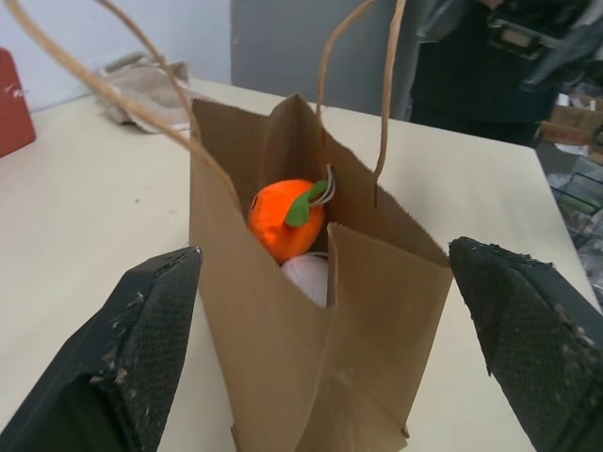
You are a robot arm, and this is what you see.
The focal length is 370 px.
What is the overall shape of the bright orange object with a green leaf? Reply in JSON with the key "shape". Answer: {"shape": "round"}
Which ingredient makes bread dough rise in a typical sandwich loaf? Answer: Yeast
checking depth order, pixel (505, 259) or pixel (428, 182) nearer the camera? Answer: Pixel (505, 259)
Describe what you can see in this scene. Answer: An open paper bag with two looped handles stands on a pale table, with a round orange item and a whitish item inside. Dark gripper fingers are at either side of the bag. In the background there is a crumpled cloth, part of a red object and some dark equipment.
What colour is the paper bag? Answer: The paper bag is brown.
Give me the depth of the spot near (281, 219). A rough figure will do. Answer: 0.25 m
